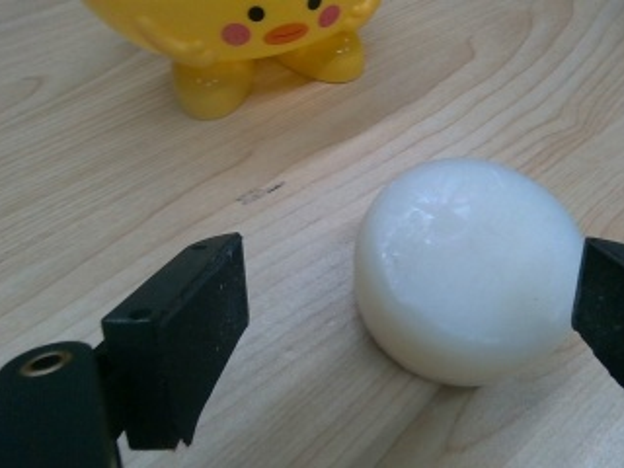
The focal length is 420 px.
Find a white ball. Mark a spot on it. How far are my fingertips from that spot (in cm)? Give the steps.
Where the fingertips would meet: at (404, 262), depth ≈ 11.4 cm
White ball: at (467, 256), depth ≈ 11.2 cm
Forward = object depth − fingertip depth = 11.2 − 11.4 = -0.2 cm
Right of the fingertips ≈ 1.6 cm
Down from the fingertips ≈ -0.2 cm
Total distance = √(forward² + right² + down²) = √((-0.2)² + 1.6² + (-0.2)²) = 1.6 cm
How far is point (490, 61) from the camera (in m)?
0.216
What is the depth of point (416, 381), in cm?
13.0
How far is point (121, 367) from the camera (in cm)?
6.3
